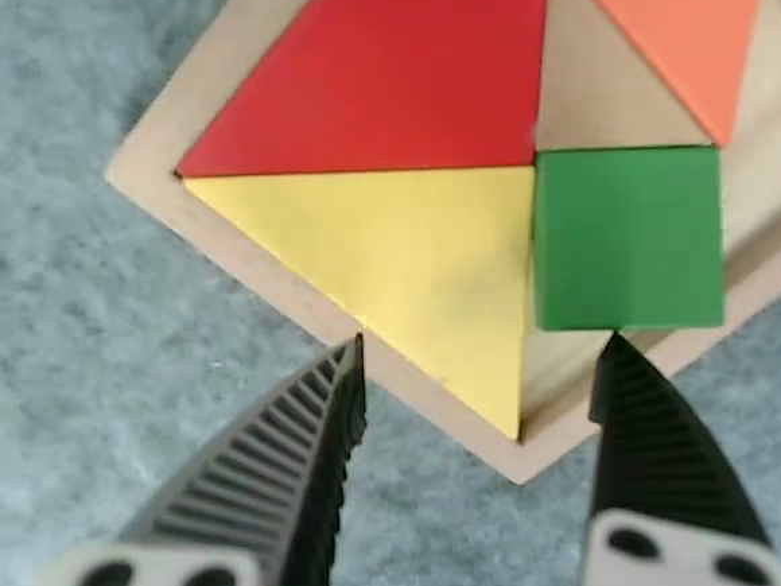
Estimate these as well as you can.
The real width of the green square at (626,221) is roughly 3.2 cm.
